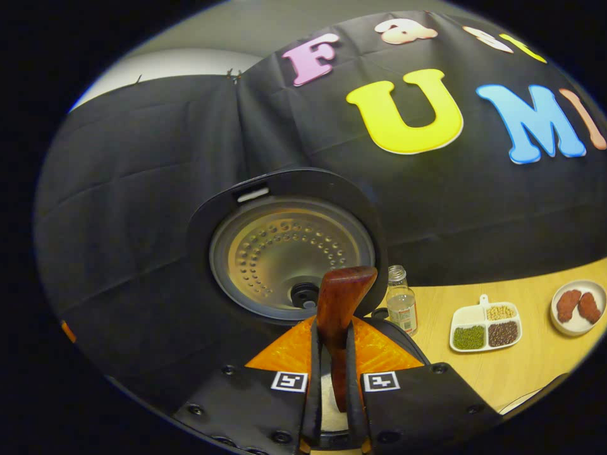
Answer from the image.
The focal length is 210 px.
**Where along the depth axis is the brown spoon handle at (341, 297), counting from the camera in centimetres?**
9.8 centimetres

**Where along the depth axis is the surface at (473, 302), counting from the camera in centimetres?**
34.1 centimetres

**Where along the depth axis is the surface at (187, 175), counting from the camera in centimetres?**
68.5 centimetres

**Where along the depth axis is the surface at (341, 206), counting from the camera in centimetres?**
18.3 centimetres

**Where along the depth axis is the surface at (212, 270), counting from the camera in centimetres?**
21.0 centimetres

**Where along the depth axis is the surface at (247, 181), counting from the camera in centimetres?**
17.4 centimetres

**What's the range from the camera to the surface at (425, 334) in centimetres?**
33.5 centimetres

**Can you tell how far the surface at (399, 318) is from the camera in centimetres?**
36.1 centimetres

